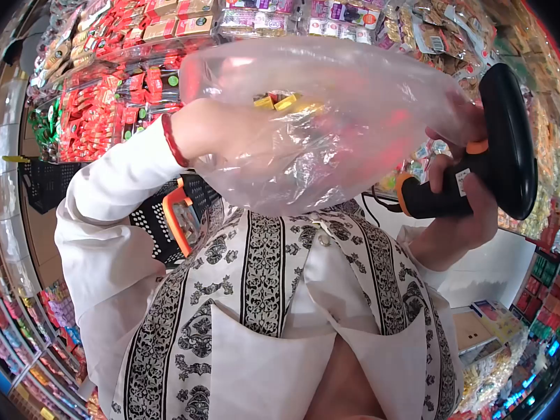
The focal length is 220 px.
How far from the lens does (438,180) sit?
13.6 centimetres

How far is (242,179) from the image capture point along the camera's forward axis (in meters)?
0.18

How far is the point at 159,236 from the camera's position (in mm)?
1045

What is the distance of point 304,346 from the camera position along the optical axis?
0.13m

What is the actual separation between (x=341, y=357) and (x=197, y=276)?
144 mm

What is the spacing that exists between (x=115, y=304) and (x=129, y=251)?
57 millimetres

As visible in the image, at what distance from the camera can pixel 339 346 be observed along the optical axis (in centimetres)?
14.3

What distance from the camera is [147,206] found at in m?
1.02

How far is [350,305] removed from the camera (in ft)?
0.56

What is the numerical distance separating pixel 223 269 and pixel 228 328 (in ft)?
0.18

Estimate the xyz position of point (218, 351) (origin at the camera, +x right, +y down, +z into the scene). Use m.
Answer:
(-0.045, 0.105, 0.130)

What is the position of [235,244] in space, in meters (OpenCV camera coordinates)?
(-0.042, 0.032, 0.196)

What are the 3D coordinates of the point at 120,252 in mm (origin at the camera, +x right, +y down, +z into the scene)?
(-154, 39, 162)

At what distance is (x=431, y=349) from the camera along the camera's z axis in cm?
14.3

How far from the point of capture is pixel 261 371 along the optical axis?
117 millimetres
